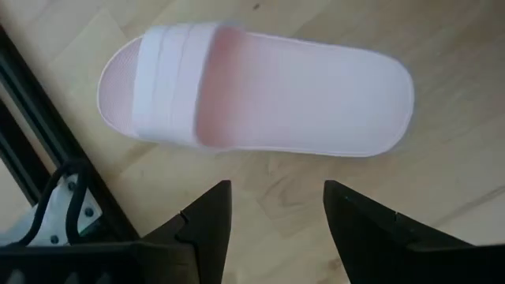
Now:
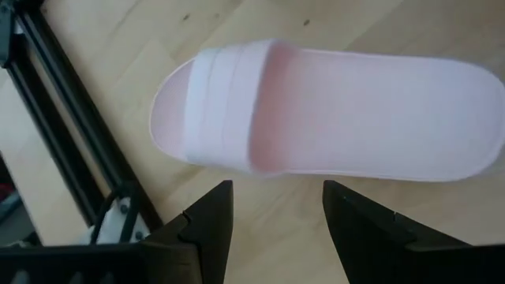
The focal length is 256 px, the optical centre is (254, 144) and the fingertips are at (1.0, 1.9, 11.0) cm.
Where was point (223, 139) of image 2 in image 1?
[173, 117]
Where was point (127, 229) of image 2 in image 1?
[75, 205]
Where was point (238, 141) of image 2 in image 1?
[187, 118]
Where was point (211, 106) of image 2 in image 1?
[160, 83]
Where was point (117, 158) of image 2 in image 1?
[64, 134]
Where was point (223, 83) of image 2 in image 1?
[172, 61]
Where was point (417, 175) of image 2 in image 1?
[344, 151]
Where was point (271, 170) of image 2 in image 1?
[220, 146]
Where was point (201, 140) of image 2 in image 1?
[152, 117]
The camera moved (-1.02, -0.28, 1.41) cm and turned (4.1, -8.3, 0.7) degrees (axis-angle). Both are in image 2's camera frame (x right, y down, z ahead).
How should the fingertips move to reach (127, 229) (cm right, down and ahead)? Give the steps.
In image 1: (75, 205)
Lens distortion: small
Without the rotation = (75, 205) rotated by (-4.1, 8.3, -0.7) degrees = (124, 221)
Parallax in y = 221 - 229 = -8 px, too small to triangulate
Estimated depth ≈ 21.2 cm
Right of the camera = (x - centre x) × depth / focal length = (127 - 254) × 21.2 / 256 = -10.5 cm
Down from the camera = (y - centre y) × depth / focal length = (229 - 144) × 21.2 / 256 = 7.0 cm
Offset = (right, down, depth) - fingertips = (-10.5, 7.0, 21.2) - (1.0, 1.9, 11.0) = (-11.5, 5.1, 10.2) cm
Is that point where the fingertips would close? no
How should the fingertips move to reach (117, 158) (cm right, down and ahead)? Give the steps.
In image 1: (64, 134)
Lens distortion: small
Without the rotation = (64, 134) rotated by (-4.1, 8.3, -0.7) degrees = (116, 154)
Parallax in y = 154 - 158 = -4 px, too small to triangulate
Estimated depth ≈ 25.5 cm
Right of the camera = (x - centre x) × depth / focal length = (117 - 254) × 25.5 / 256 = -13.6 cm
Down from the camera = (y - centre y) × depth / focal length = (158 - 144) × 25.5 / 256 = 1.4 cm
Offset = (right, down, depth) - fingertips = (-13.6, 1.4, 25.5) - (1.0, 1.9, 11.0) = (-14.6, -0.5, 14.5) cm
Is that point where the fingertips would close? no
